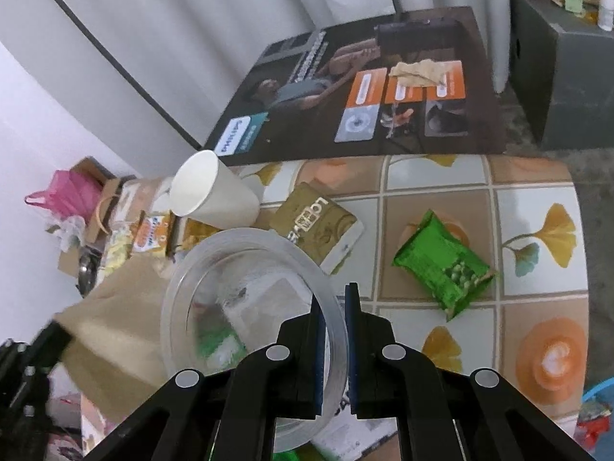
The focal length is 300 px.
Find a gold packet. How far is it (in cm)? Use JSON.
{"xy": [317, 226], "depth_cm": 26.2}
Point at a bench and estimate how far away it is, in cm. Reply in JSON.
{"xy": [534, 204], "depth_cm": 21.3}
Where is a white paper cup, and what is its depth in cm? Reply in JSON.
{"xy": [209, 192], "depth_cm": 26.1}
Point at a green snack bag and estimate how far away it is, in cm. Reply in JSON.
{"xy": [442, 264], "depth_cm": 21.1}
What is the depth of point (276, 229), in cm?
28.2
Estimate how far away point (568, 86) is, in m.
0.475
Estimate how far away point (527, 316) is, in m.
0.187
